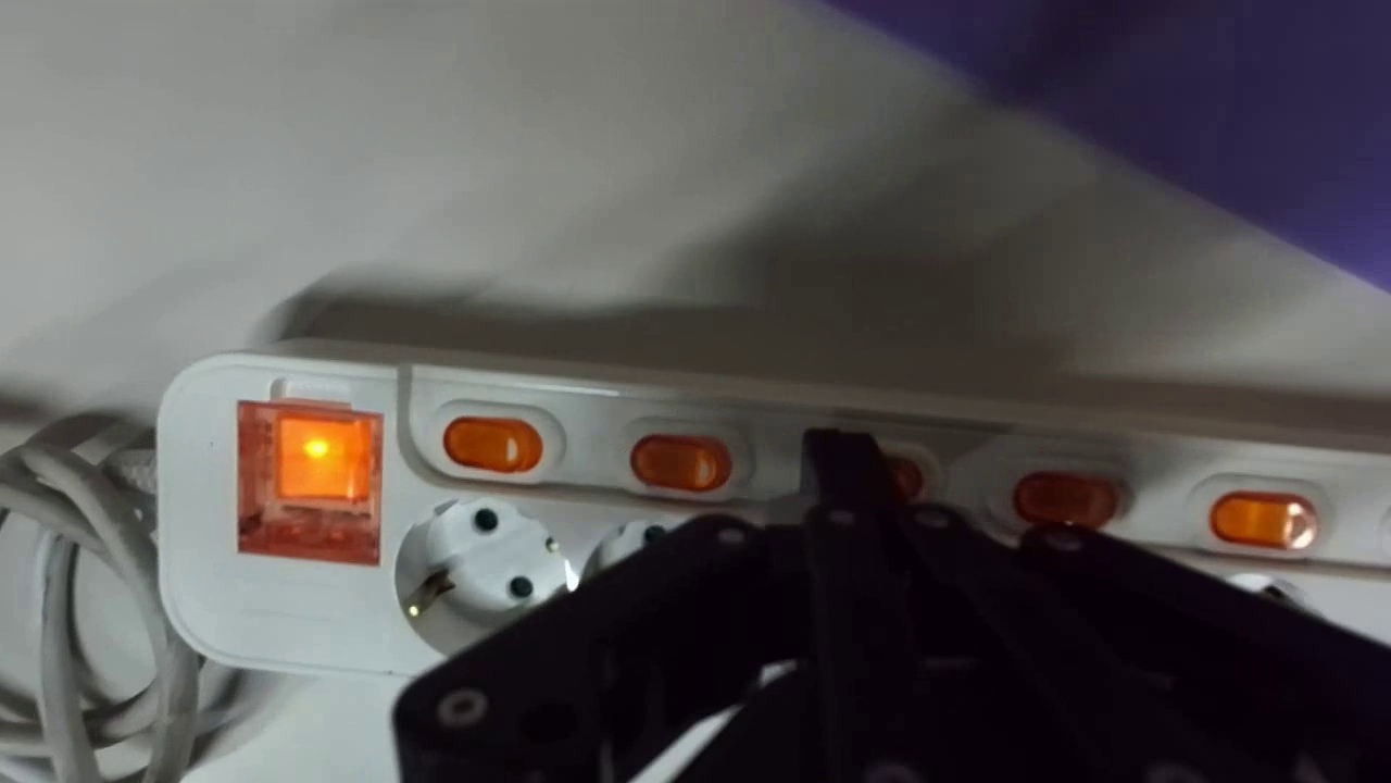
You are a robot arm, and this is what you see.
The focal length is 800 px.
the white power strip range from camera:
6.9 inches
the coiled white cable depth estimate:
7.7 inches
